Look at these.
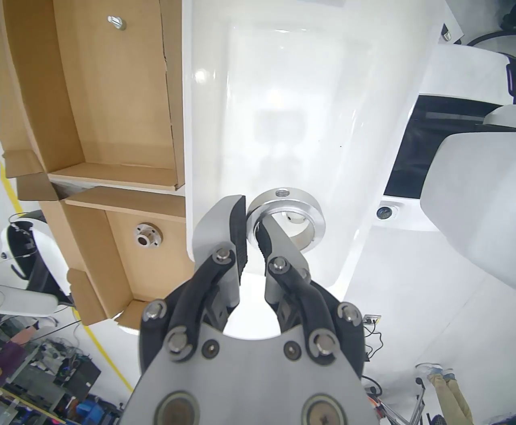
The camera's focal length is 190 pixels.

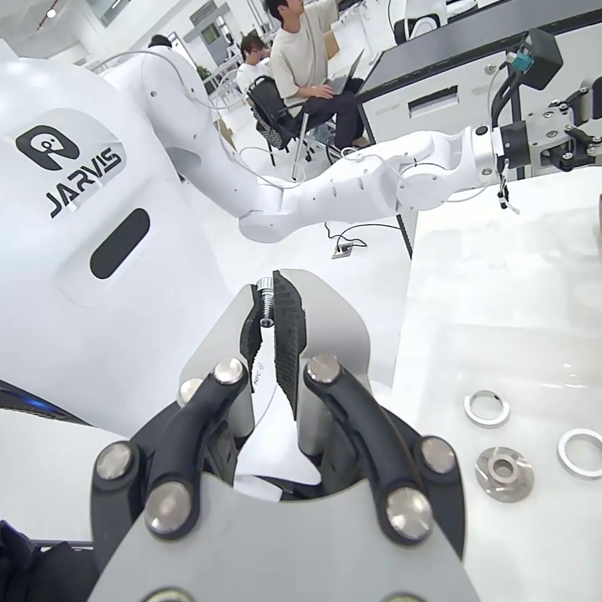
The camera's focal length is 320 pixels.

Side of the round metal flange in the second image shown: right.
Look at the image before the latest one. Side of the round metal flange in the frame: left.
